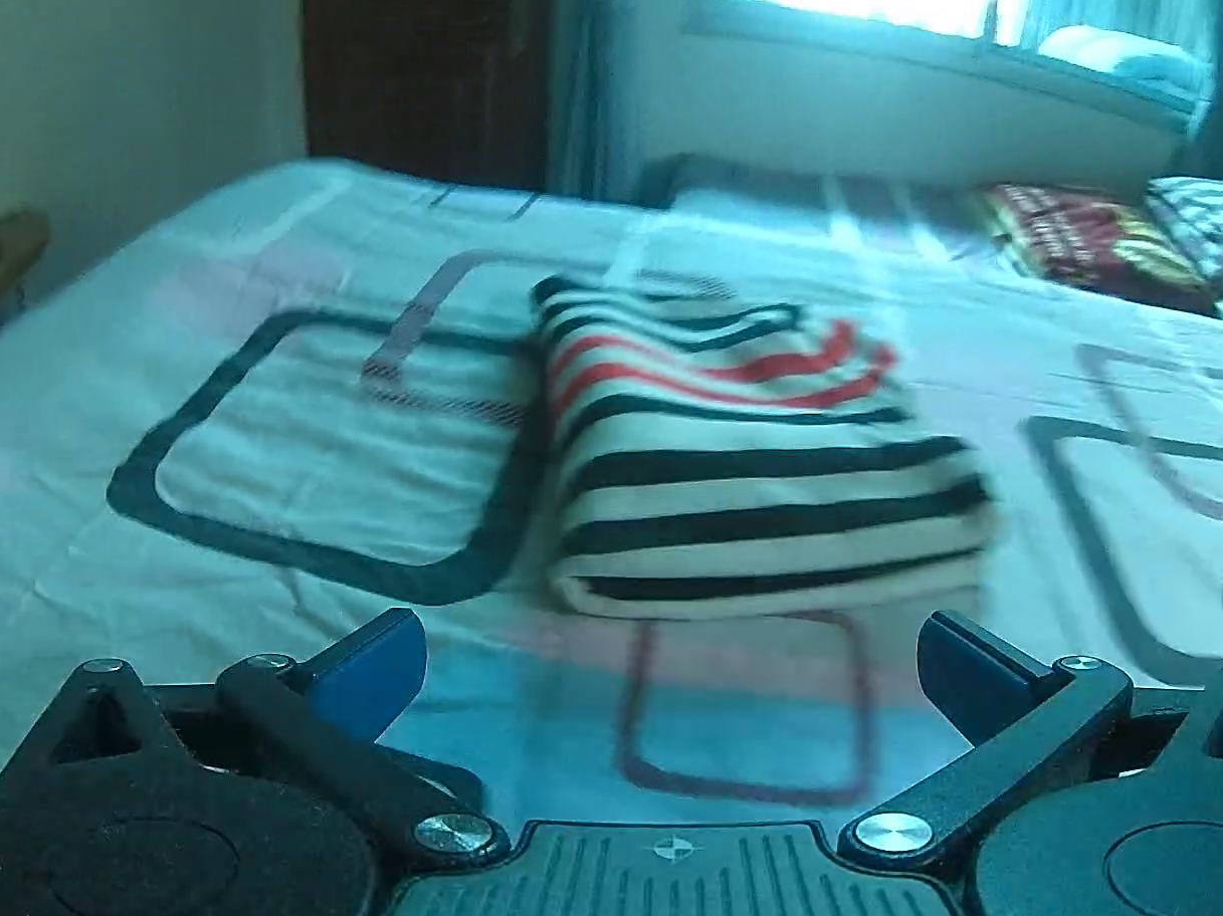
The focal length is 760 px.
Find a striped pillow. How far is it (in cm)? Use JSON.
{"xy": [744, 460], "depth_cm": 36.6}
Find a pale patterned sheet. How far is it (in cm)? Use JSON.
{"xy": [364, 464], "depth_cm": 42.5}
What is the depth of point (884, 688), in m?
0.329
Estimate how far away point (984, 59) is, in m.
1.821
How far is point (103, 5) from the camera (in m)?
1.168
